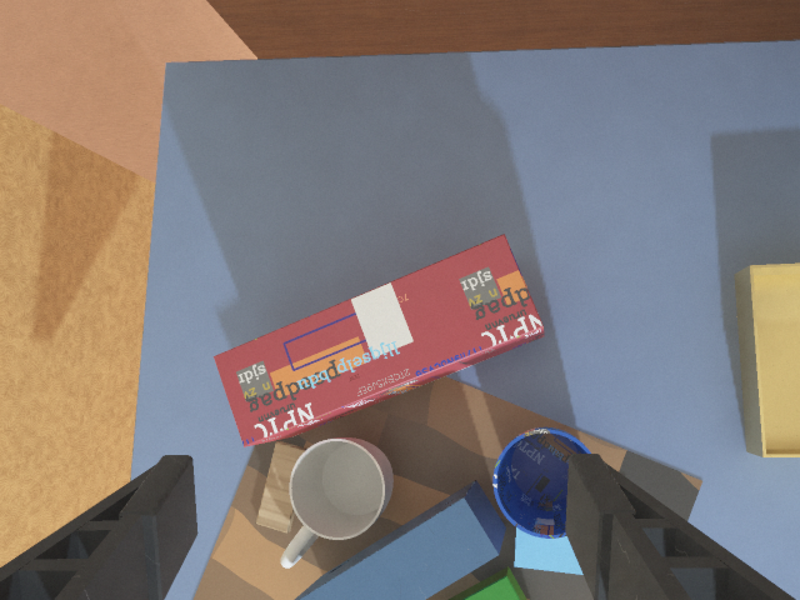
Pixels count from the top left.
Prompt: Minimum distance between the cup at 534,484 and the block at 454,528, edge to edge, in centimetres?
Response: 1.8

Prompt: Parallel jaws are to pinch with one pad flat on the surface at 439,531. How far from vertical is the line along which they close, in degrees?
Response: 0

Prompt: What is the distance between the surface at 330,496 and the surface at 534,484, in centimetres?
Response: 16.0

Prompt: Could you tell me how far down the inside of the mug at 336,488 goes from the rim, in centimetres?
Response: 5.8

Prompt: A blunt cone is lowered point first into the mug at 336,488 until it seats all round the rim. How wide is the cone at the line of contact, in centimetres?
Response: 6.8

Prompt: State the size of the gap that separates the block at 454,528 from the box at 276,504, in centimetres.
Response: 4.2

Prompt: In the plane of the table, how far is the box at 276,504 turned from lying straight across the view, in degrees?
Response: 76

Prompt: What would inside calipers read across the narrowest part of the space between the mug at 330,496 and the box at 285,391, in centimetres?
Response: 1.4

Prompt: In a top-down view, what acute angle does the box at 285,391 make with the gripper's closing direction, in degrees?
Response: 21

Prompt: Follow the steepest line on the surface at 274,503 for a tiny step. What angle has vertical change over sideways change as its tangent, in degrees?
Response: 0

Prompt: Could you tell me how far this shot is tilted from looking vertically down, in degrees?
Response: 13

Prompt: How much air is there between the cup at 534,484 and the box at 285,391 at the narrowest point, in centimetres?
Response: 5.8

